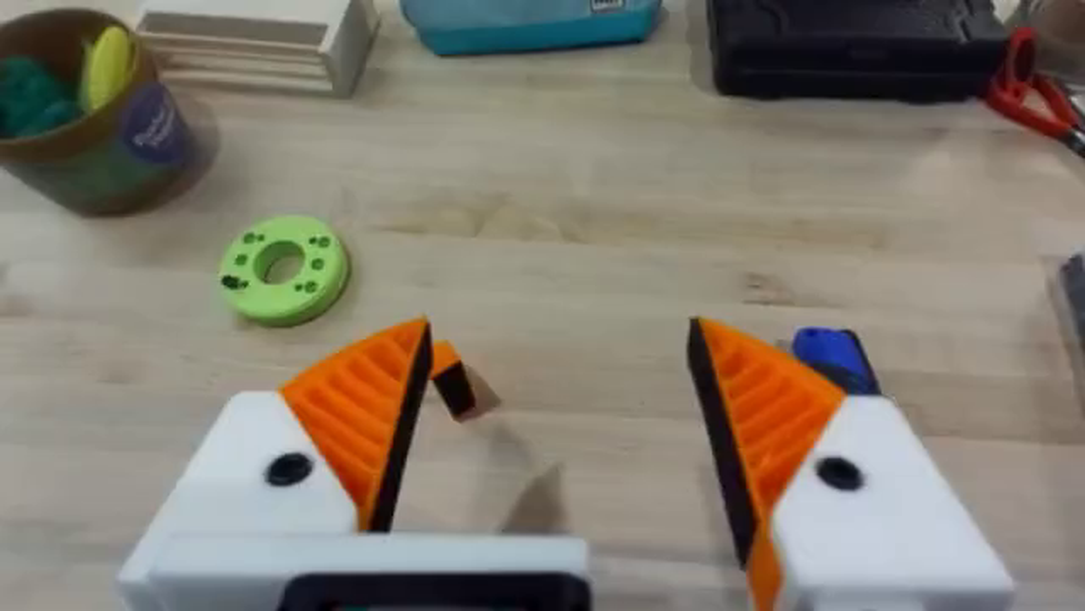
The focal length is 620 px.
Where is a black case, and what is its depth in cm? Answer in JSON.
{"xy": [899, 50], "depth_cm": 50.4}
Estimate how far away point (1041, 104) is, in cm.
53.7
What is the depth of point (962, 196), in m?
0.497
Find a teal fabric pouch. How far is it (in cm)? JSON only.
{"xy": [465, 26], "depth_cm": 55.7}
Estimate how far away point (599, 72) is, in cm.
56.9
